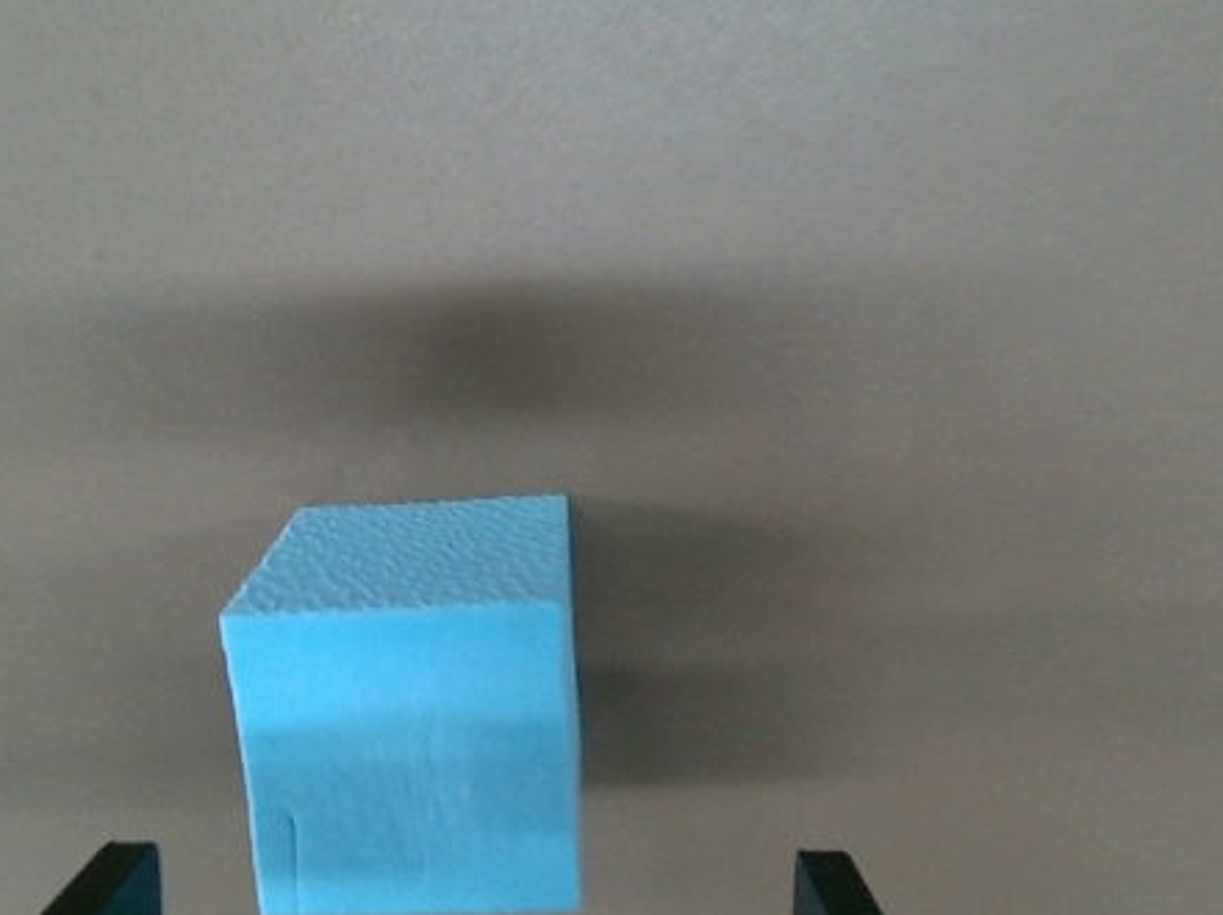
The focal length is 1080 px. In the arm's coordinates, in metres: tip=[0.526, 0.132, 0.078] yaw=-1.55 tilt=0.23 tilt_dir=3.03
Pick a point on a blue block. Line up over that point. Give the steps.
Blue block: at (395, 639)
Going straight down, the gripper lands at: (486, 835)
Offset right in the image ≈ -0.012 m
Offset up in the image ≈ 0.033 m
Image right, in the arm's axes = (cos(yaw), sin(yaw)) = (cos(-1.55), sin(-1.55)) = (0.021, -1.000)
Image up, in the arm's axes = (-sin(yaw), cos(yaw)) = (1.000, 0.021)
Move = offset right × image right + offset up × image up = -0.012 × (0.021, -1.000) + 0.033 × (1.000, 0.021) = (0.033, 0.013) m
New position = tip + move = (0.526, 0.132) + (0.033, 0.013) = (0.559, 0.145) m
Distance to move = √(0.033² + 0.013²) = 0.035 m
Lined up to begin with (within 0.02 m)? 0.035 ≥ 0.02, so no
